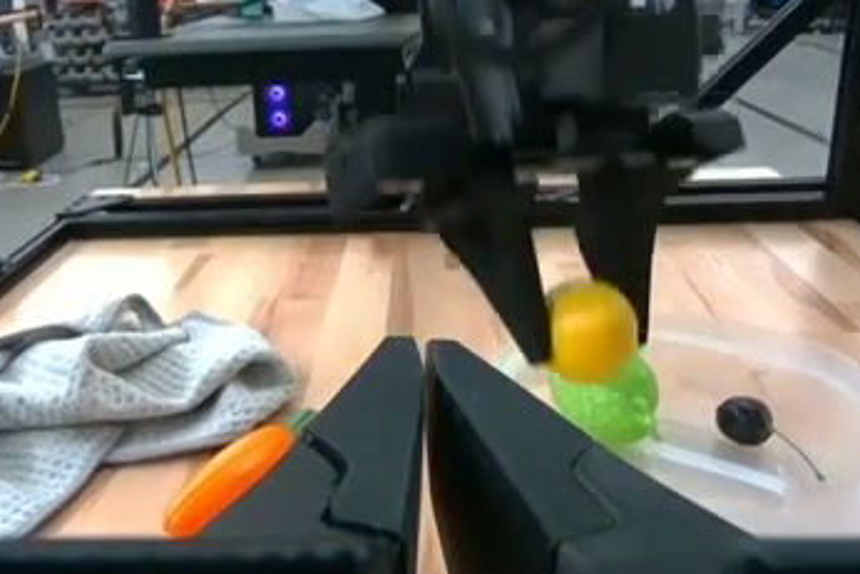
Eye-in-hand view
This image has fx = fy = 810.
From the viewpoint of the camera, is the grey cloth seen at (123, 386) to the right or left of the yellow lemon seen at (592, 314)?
Left
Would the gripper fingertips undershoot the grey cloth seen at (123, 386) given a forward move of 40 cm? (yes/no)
No
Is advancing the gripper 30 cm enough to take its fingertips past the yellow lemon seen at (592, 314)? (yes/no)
Yes
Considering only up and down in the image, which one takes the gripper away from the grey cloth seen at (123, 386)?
Up
